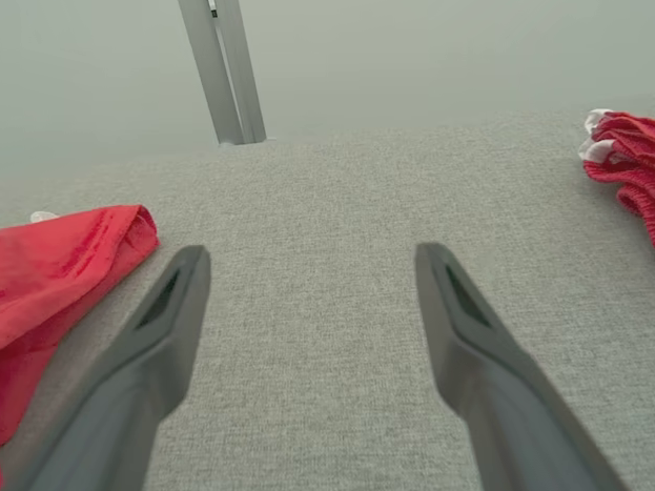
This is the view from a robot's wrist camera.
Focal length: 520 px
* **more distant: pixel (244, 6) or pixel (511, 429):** Pixel (244, 6).
